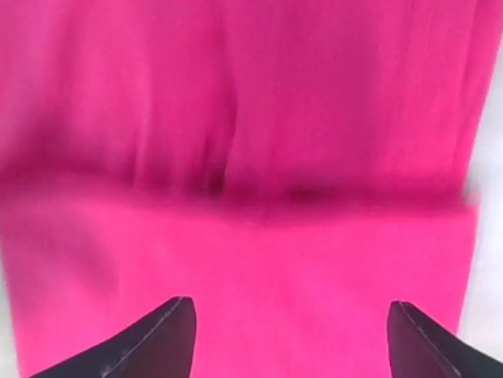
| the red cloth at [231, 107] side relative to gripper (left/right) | left |
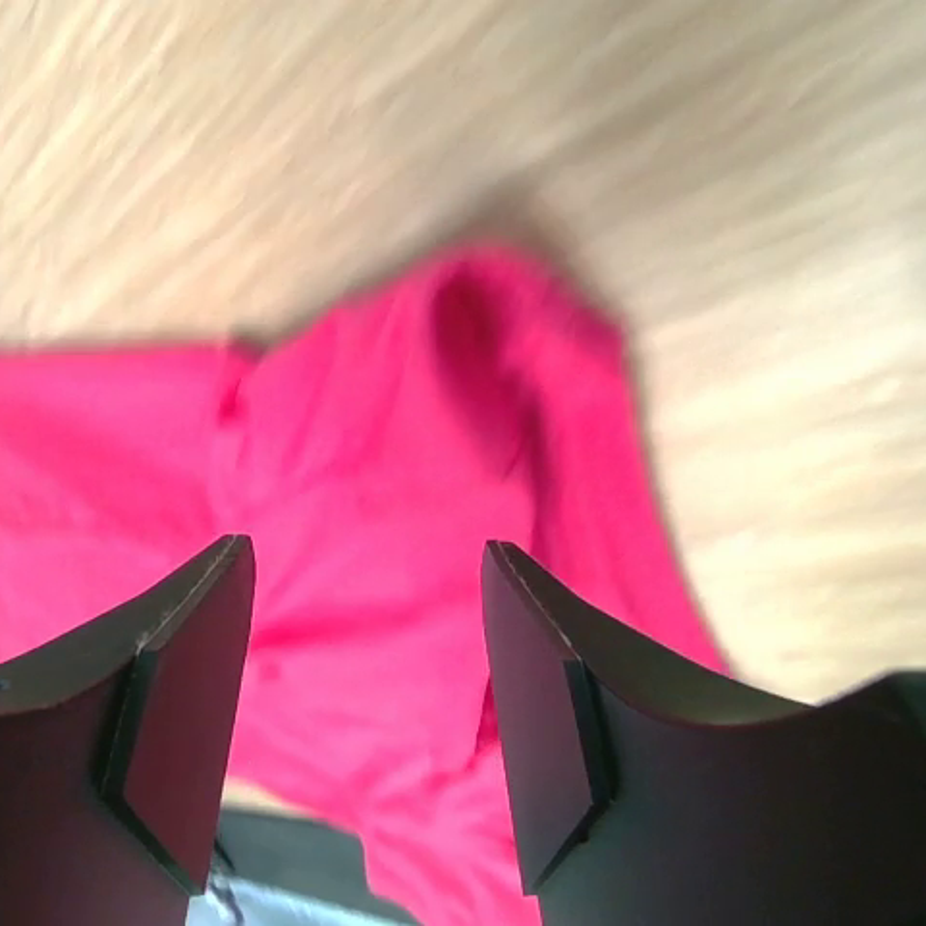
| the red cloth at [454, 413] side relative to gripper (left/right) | right |
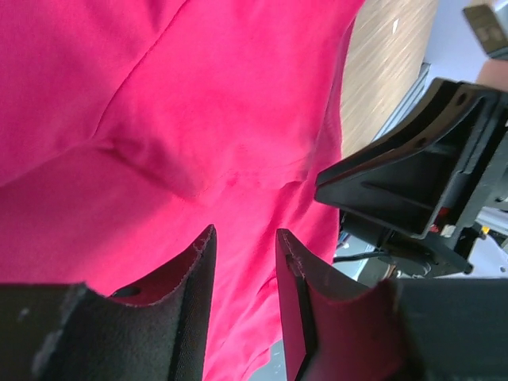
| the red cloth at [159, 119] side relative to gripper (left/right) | left |
